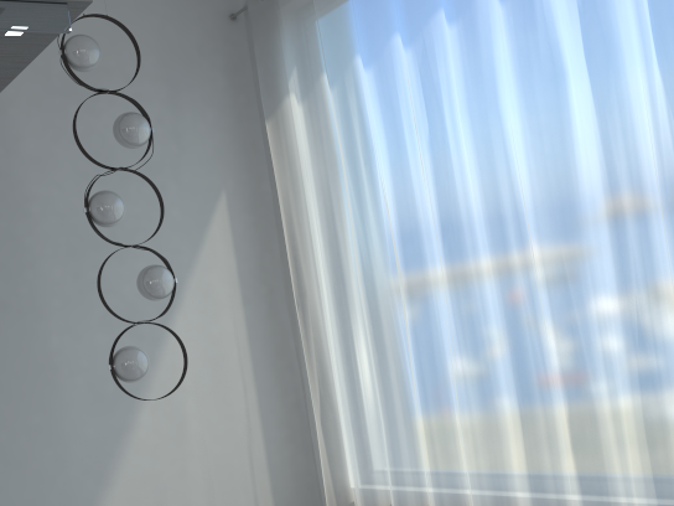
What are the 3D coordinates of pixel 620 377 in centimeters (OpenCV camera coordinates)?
(101, 44, 384)

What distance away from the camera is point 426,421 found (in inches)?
191

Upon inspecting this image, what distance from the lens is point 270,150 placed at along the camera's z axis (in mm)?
5833

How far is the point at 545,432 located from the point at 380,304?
1.18 m

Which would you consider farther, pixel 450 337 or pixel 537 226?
pixel 450 337

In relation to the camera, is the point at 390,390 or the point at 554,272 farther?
the point at 390,390

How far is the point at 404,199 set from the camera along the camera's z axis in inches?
192

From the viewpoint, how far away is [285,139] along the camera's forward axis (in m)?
5.76

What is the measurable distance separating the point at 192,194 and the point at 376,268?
122 cm

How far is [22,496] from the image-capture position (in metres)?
5.19

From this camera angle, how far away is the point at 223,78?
19.8ft

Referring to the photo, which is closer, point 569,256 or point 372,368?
point 569,256

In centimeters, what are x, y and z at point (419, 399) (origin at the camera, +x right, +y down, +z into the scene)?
(37, 65, 487)

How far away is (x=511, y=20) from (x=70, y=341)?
2645mm

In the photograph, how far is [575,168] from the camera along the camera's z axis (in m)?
4.01

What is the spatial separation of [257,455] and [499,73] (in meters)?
2.54

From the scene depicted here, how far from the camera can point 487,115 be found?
4383 mm

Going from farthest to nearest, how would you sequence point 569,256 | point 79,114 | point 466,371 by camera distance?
1. point 79,114
2. point 466,371
3. point 569,256

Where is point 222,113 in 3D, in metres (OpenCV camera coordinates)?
(-0.60, -0.74, 6.01)

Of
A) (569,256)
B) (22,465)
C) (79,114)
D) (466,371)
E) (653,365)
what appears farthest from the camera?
(79,114)

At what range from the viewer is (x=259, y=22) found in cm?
583

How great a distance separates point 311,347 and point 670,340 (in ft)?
7.85

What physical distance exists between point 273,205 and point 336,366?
990 mm
